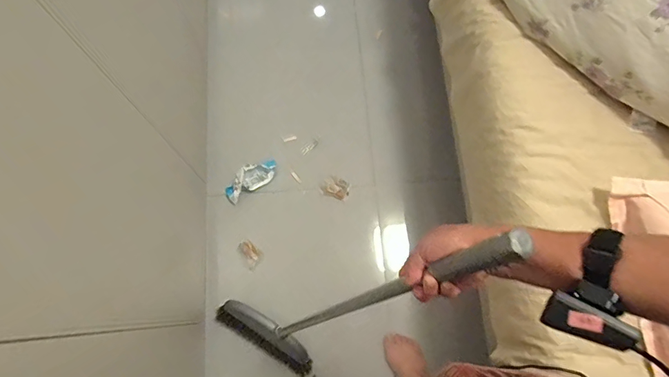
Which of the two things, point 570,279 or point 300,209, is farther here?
point 300,209

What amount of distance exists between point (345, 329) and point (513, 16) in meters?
1.04

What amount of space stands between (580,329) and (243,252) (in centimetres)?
106.5

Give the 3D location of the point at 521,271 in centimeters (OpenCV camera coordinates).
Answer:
(19.1, 8.5, 43.2)

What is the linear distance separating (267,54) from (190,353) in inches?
42.98

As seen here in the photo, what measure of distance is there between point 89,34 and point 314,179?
0.79 m

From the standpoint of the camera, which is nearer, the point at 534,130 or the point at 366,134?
the point at 534,130

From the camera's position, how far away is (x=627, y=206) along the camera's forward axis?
2.448ft

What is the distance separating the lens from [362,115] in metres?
1.42

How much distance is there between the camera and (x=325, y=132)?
1.40m

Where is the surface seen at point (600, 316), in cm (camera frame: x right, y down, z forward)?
(22.6, 10.9, 35.8)

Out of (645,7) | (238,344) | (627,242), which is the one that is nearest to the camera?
(627,242)

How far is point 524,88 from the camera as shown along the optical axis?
2.873 feet

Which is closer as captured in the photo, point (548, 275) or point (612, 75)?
point (548, 275)

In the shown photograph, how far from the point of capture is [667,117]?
0.80m

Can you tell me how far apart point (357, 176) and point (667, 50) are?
0.85 m

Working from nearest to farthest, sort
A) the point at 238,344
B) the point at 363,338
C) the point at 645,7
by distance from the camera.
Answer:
1. the point at 645,7
2. the point at 238,344
3. the point at 363,338

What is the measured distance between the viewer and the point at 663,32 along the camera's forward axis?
0.74m

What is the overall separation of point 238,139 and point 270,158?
0.14 meters

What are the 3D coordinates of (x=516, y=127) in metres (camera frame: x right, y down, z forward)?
(0.369, -0.124, 0.853)

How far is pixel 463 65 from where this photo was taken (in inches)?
39.07

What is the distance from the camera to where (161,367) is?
1.14 meters

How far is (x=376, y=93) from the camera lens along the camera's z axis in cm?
146.7
